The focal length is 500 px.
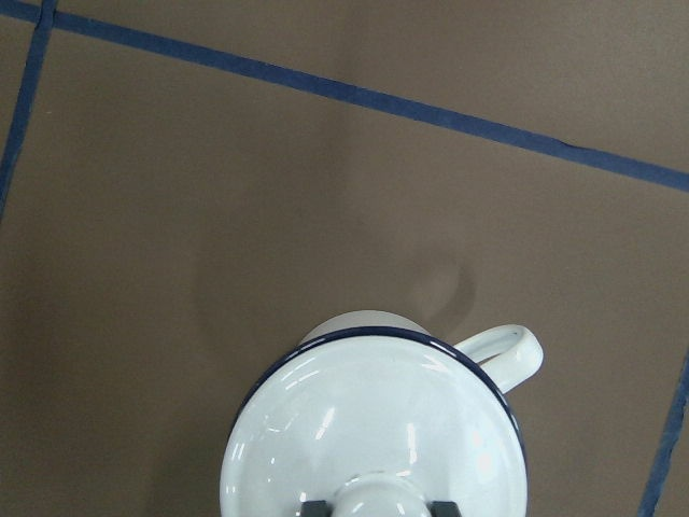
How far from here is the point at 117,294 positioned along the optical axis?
11.16 inches

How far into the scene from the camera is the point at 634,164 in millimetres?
270

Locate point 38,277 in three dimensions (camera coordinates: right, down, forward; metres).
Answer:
(-0.175, 0.010, 0.285)

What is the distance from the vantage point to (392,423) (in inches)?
6.27

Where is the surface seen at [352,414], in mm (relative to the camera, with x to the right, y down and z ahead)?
(3, 49, 161)

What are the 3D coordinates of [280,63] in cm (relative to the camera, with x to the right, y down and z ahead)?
(-3.5, -10.9, 27.4)

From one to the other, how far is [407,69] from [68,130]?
0.192 metres

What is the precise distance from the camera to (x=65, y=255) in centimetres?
28.4

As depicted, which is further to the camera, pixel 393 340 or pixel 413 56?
pixel 413 56

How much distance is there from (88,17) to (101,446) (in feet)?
0.795

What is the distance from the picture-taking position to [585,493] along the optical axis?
279 millimetres

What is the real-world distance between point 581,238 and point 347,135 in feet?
0.460

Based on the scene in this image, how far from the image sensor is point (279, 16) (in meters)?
0.273

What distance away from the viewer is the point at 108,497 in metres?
0.288

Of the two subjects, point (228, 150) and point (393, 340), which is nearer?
point (393, 340)

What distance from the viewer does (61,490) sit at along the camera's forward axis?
0.288m

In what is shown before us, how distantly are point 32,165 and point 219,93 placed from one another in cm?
11.4

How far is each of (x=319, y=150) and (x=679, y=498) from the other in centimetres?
27.9

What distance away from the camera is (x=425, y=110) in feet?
0.894

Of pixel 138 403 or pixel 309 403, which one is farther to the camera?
pixel 138 403

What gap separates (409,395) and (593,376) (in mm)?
165
